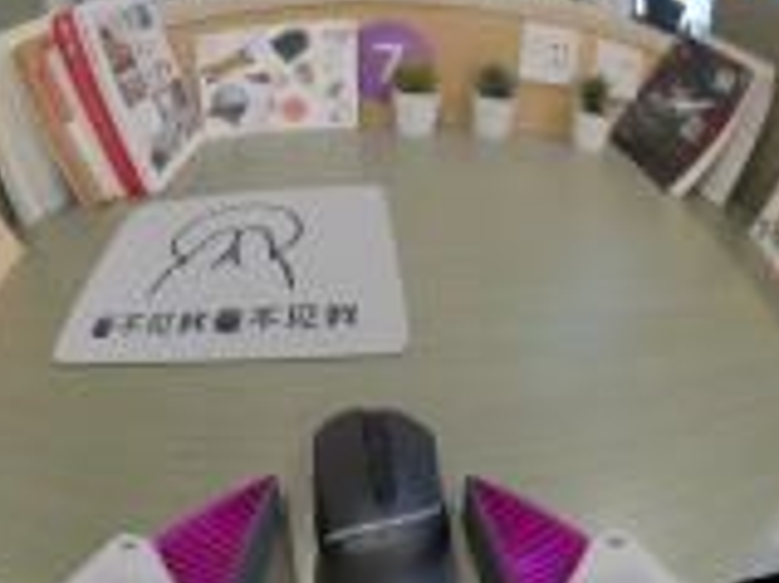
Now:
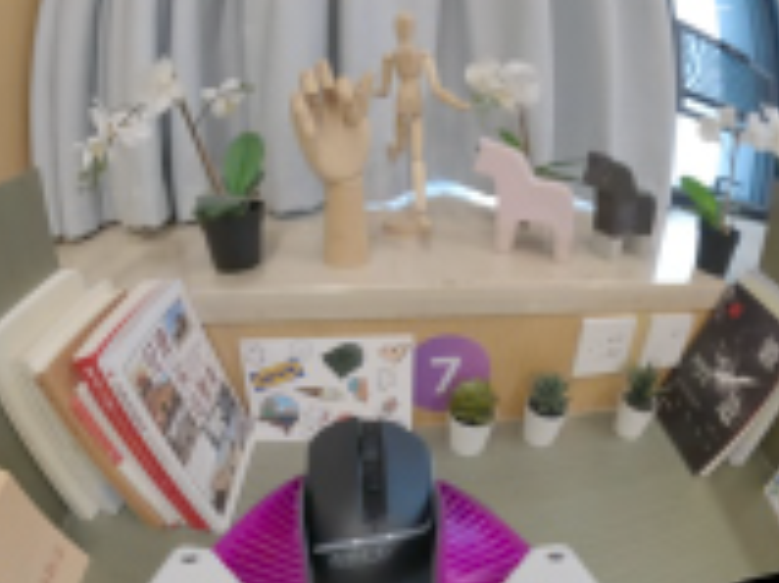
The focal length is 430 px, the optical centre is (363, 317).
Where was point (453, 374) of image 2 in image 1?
[396, 62]
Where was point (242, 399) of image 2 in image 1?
[194, 94]
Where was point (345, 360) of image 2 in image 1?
[292, 44]
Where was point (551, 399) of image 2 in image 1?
[496, 81]
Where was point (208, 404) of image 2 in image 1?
[160, 83]
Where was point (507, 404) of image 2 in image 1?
[453, 101]
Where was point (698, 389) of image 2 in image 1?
[657, 116]
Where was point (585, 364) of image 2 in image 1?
[531, 68]
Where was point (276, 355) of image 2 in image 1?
[229, 46]
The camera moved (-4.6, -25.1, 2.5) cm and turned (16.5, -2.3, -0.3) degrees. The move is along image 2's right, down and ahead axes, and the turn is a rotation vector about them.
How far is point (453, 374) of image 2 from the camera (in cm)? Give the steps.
Match in image 1: (396, 62)
Lens distortion: too large to triangulate
Depth: about 52.9 cm
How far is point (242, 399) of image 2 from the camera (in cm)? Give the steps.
Match in image 1: (194, 94)
Lens distortion: too large to triangulate
Depth: about 53.8 cm
